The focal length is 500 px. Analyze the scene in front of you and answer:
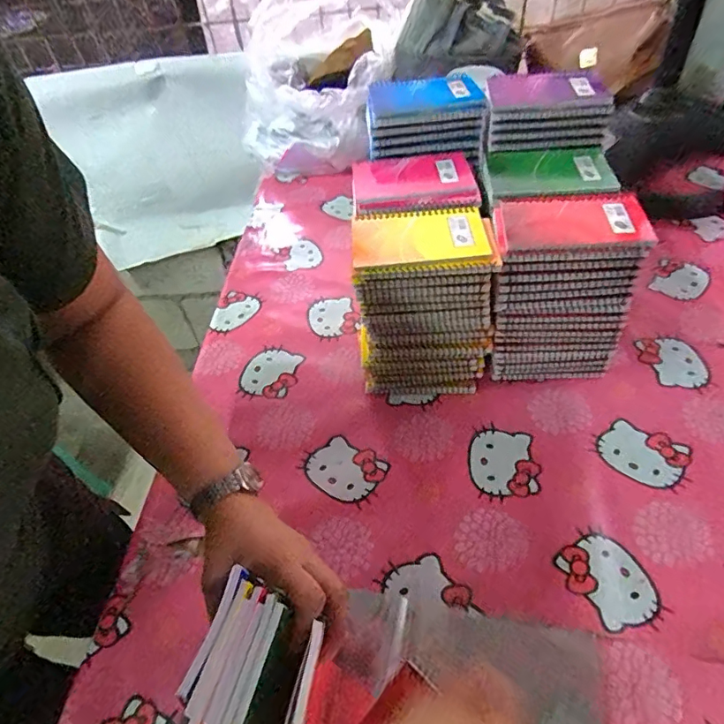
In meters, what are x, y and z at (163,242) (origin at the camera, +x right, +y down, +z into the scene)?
(-0.474, -0.286, 1.189)

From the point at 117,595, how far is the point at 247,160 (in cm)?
90.1

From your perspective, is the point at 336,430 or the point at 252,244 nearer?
the point at 336,430

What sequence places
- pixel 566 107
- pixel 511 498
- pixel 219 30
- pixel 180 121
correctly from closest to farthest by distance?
pixel 511 498, pixel 566 107, pixel 219 30, pixel 180 121

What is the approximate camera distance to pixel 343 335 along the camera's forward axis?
0.671 m

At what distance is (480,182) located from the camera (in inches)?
22.54

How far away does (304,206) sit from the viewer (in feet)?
2.927

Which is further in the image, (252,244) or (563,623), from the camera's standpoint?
(252,244)

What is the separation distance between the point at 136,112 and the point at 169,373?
0.932 m

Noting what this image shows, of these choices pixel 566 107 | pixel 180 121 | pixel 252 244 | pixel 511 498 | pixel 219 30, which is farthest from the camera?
pixel 180 121

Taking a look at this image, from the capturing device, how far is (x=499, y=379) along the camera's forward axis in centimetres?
60.0

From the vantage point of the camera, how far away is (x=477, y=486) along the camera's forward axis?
0.521 m

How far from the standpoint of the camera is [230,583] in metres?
0.350

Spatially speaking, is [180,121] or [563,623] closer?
[563,623]

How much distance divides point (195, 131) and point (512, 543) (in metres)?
1.048

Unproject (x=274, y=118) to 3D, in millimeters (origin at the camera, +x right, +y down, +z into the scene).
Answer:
(-164, -455, 929)

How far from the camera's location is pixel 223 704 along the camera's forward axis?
307 mm

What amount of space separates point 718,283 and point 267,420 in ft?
2.083

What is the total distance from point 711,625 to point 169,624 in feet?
1.549

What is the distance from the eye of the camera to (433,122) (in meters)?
0.582

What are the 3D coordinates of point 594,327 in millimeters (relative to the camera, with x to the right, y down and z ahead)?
(247, -37, 528)

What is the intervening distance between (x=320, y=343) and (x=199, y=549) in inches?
11.58

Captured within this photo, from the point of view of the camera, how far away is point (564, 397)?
0.578 metres
